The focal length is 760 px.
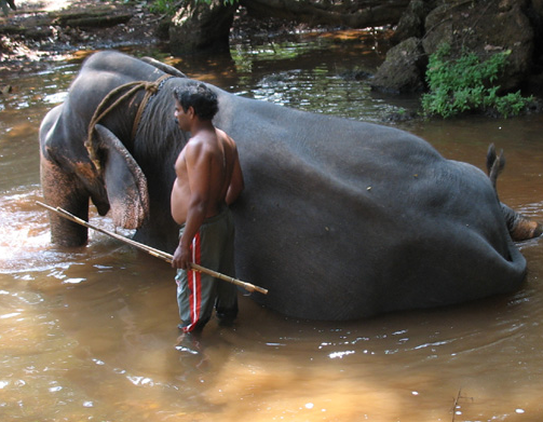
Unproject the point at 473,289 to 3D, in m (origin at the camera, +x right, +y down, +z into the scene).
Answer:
(1.06, 0.41, 4.06)

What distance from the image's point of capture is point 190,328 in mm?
3964

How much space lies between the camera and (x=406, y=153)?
3980 mm

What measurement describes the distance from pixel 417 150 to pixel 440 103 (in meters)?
4.12

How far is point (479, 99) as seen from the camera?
314 inches

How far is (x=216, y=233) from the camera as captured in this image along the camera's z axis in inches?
151

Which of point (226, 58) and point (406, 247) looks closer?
point (406, 247)

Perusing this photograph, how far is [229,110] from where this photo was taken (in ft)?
14.3

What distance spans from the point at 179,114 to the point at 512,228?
2.41m

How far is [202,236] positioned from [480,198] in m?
1.48

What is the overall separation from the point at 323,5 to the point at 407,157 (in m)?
7.98

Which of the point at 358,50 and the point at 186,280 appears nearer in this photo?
the point at 186,280

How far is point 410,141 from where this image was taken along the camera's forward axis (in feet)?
13.2

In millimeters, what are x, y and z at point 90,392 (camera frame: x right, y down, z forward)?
(-831, 830, 3493)

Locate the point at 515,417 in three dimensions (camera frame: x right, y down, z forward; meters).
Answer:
(0.98, 0.83, 3.12)

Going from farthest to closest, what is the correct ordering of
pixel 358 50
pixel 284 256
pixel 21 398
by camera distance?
pixel 358 50, pixel 284 256, pixel 21 398

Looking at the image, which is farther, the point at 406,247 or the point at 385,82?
the point at 385,82

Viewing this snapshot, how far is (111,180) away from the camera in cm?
450

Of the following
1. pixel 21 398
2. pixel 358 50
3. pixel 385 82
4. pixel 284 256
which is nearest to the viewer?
pixel 21 398

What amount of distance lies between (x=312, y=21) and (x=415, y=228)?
28.6 ft

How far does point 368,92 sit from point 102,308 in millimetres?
5613

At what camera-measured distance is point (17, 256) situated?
5168 millimetres

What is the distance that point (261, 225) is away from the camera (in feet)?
13.6
